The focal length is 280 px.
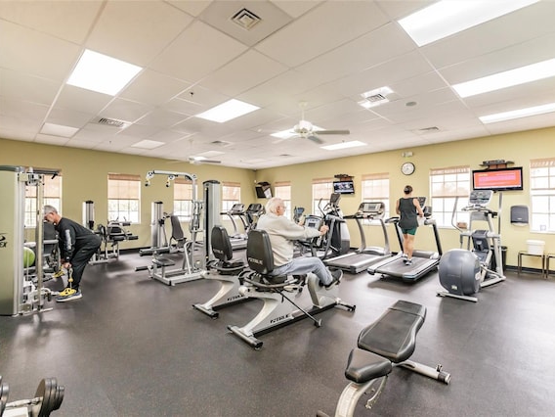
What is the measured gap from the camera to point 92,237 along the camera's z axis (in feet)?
15.4

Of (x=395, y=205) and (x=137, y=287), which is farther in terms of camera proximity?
(x=395, y=205)

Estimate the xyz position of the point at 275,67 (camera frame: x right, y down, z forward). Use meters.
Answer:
(-0.02, -1.61, 3.24)

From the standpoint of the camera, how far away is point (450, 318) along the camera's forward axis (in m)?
3.40

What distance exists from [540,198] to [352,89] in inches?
193

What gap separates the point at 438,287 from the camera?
4731 millimetres

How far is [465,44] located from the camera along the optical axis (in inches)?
108

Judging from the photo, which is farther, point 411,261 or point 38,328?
point 411,261

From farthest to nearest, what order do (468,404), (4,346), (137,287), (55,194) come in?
(55,194) > (137,287) > (4,346) > (468,404)

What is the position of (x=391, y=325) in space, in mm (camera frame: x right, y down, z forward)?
(775, 792, 1893)

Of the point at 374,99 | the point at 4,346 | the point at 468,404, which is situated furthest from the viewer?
the point at 374,99

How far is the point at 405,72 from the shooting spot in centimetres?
333

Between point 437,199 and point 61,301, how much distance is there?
26.0ft

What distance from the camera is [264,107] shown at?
4.51m

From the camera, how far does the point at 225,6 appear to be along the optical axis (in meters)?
2.29

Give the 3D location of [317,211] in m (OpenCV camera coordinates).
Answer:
(1.39, 0.12, 9.78)

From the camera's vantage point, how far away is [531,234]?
5648 millimetres

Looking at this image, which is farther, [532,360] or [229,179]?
[229,179]

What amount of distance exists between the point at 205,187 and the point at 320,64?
9.47 feet

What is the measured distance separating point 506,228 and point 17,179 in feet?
28.5

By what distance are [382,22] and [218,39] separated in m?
1.51

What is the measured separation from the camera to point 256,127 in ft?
18.6

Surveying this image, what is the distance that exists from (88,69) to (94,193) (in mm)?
5541
